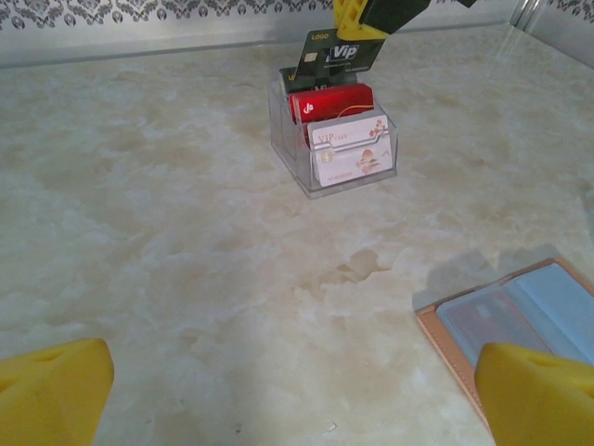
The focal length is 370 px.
(1) Work out how far the dark VIP credit card located at 334,54 is from the camera's viewpoint. Report lengths in m.
Solution: 0.334m, roughly.
(2) If you measured from the camera, how much farther would point 167,421 be than point 93,431? Report lengths in m.
Solution: That's about 0.131m.
(3) How far back from the lens is point 441,330? Report lengths in m.
Solution: Point 441,330 sits about 0.269m away.
(4) Now find how far point 484,289 is from the dark VIP credit card located at 334,54. Report lengths in m.
Solution: I'd say 0.241m.
(5) Compute the depth of point 140,73 in camera coordinates. Report lengths in m.
Solution: 0.487m or so.
(6) What's the camera depth reading for point 148,281? Report lengths in m.
Solution: The camera is 0.281m from point 148,281.
(7) Estimate how far from the lens point 225,408 is. Report lengths in m.
Solution: About 0.226m from the camera.
(8) Depth to point 484,289, please. Report lengths in m.
Solution: Its depth is about 0.285m.
